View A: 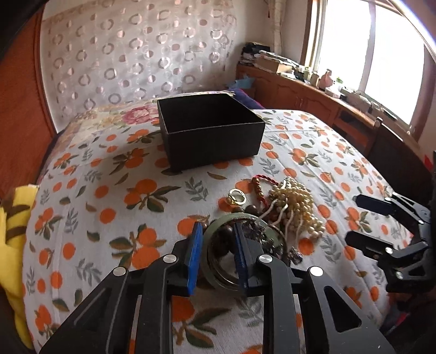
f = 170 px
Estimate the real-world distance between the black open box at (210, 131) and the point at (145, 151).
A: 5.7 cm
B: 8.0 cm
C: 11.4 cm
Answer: C
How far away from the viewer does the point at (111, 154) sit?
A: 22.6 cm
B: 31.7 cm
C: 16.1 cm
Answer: A
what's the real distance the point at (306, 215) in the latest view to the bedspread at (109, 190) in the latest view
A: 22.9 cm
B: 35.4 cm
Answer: A
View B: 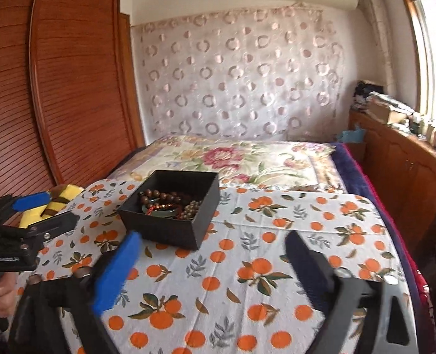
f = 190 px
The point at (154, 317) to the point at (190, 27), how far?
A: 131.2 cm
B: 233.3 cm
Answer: B
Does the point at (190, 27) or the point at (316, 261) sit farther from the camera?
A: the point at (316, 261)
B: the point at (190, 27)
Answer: B
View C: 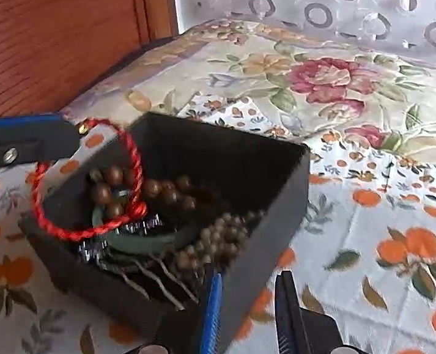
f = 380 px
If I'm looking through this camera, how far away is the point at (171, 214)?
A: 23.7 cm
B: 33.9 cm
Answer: A
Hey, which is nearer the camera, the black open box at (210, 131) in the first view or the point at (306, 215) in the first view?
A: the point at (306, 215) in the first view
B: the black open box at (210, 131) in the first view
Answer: A
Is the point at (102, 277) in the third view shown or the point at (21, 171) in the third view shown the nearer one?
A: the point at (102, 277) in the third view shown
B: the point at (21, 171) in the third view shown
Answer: A
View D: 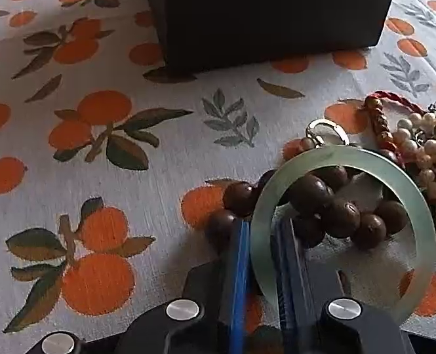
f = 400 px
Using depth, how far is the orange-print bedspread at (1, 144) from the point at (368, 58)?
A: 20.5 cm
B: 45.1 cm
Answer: A
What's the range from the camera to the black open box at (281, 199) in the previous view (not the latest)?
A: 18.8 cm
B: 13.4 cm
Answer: A
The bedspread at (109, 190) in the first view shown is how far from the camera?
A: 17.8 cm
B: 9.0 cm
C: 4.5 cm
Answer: A
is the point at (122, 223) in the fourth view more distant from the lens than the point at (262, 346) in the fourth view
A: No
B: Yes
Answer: B
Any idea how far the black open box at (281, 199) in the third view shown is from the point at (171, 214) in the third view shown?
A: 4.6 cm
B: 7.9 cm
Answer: B
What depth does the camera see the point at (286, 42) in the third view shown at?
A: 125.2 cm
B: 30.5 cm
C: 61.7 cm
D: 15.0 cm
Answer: A
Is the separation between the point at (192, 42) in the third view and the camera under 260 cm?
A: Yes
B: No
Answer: A
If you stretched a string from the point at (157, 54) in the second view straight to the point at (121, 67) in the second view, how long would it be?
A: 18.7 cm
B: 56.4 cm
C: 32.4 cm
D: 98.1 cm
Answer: D
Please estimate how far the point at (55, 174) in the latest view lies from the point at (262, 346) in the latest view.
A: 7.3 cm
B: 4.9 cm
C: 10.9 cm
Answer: C
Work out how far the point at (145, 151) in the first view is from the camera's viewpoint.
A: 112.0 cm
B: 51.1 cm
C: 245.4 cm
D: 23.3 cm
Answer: D
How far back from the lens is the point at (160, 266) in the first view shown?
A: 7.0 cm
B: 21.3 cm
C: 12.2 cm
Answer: A
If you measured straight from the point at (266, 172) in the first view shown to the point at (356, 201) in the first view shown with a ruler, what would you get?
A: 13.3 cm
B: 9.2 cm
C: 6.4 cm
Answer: A
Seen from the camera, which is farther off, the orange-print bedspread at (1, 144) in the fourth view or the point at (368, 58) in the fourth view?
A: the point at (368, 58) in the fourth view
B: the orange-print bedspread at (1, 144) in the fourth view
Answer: A
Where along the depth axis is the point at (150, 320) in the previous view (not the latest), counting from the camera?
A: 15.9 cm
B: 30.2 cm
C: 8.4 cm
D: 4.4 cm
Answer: A
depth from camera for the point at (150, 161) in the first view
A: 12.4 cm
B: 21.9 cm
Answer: B
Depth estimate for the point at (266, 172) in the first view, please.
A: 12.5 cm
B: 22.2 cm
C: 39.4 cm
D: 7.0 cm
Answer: B
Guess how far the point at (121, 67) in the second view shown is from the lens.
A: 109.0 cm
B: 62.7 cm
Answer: A
